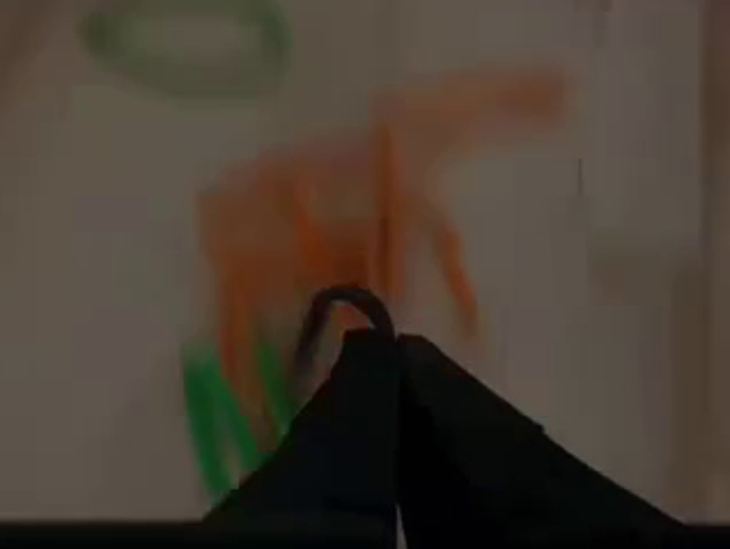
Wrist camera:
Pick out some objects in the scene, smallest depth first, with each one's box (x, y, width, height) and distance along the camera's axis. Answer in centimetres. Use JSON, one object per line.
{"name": "green plastic piece", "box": [184, 349, 80, 154], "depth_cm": 21.6}
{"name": "orange plastic toy", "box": [200, 69, 365, 363], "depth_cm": 24.5}

